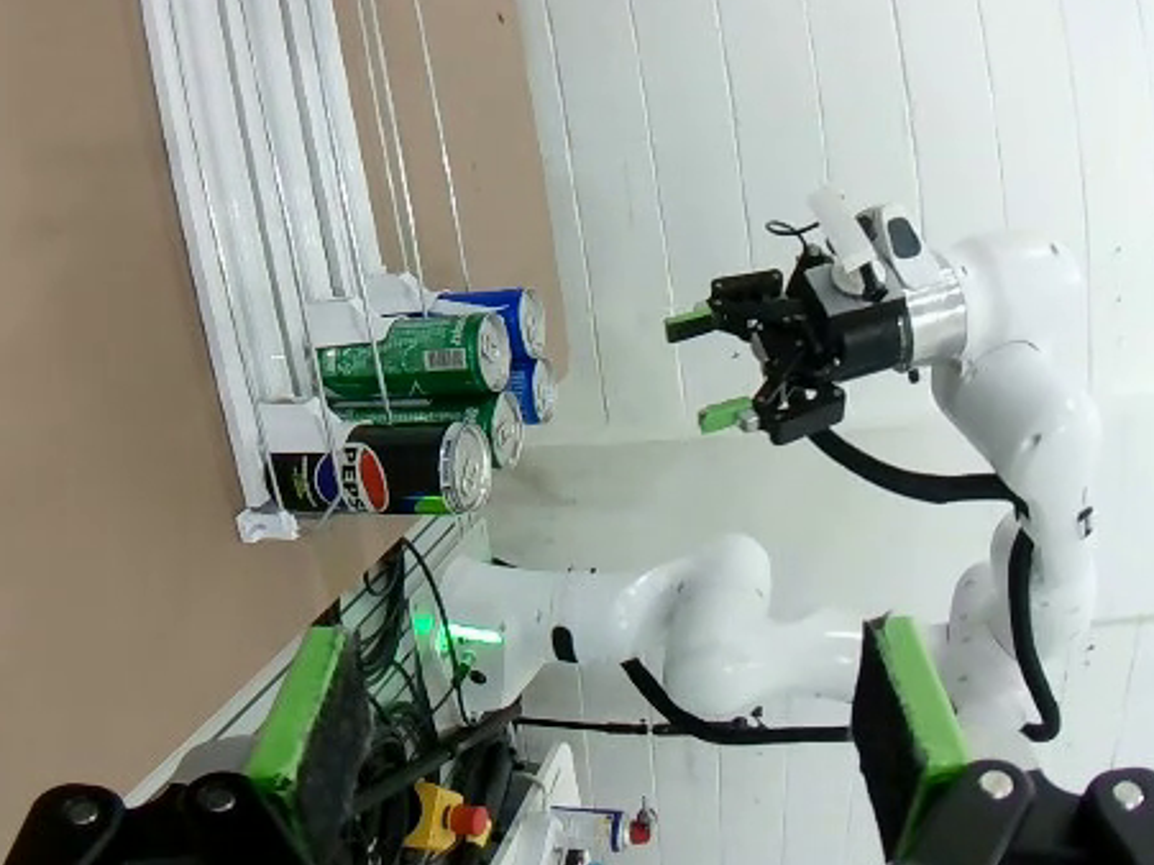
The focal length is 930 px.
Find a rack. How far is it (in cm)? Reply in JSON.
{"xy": [239, 8], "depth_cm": 57.3}
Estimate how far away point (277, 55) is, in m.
0.615
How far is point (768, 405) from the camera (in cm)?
64.0
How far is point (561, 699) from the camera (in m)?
2.120
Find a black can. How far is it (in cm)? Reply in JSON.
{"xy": [400, 469], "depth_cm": 53.1}
